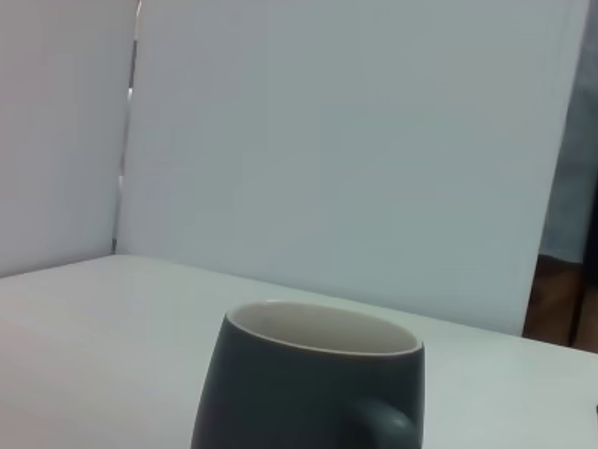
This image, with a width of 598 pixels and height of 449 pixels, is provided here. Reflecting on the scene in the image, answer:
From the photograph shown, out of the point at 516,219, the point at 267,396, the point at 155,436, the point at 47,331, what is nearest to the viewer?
the point at 267,396

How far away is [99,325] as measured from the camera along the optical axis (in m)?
0.655

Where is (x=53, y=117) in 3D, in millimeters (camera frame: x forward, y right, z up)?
(773, -200, 87)

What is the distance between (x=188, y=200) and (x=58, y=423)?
17.30 inches

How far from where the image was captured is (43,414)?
474 millimetres

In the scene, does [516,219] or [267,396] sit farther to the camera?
[516,219]

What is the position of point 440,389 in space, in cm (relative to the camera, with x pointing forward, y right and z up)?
(60.9, 9.5, -11.0)

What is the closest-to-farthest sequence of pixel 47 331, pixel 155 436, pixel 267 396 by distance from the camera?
1. pixel 267 396
2. pixel 155 436
3. pixel 47 331

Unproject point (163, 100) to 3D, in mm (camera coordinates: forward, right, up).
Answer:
(882, -127, 116)

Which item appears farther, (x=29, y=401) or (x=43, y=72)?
(x=43, y=72)

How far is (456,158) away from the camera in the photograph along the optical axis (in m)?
0.797

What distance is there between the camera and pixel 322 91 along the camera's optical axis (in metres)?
0.829

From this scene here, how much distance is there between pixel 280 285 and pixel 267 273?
0.056 ft

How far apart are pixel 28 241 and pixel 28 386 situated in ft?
0.920

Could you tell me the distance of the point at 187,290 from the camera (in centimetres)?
80.1

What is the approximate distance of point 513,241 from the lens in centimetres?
78.9

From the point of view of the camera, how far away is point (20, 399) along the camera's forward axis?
0.492m

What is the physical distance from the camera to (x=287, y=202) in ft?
2.800

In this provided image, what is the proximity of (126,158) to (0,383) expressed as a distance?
41.7 centimetres

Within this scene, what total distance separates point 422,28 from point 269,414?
525mm

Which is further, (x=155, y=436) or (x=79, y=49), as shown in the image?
(x=79, y=49)

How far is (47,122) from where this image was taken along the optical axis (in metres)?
0.765

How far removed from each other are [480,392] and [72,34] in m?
0.436
